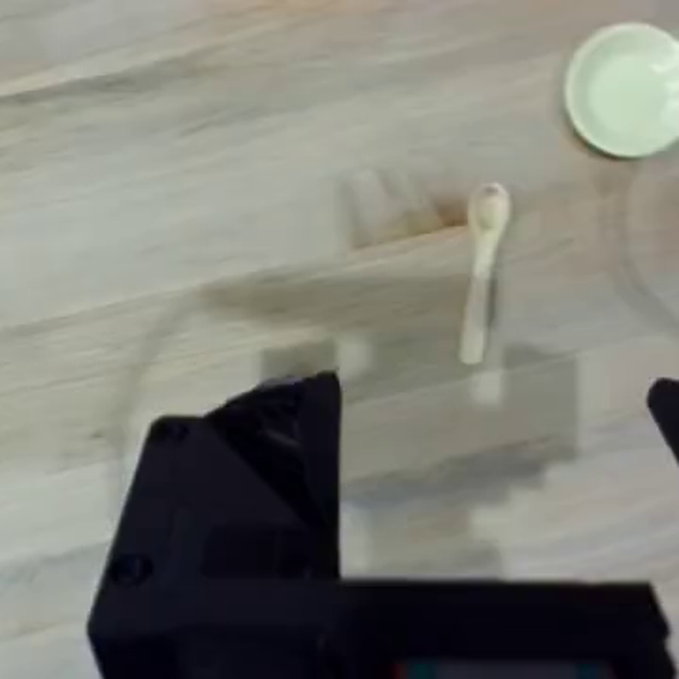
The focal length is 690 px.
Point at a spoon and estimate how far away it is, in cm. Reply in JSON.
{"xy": [491, 198], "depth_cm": 41.7}
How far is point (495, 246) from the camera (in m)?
0.418
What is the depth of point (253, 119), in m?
0.415
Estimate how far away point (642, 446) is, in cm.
42.0
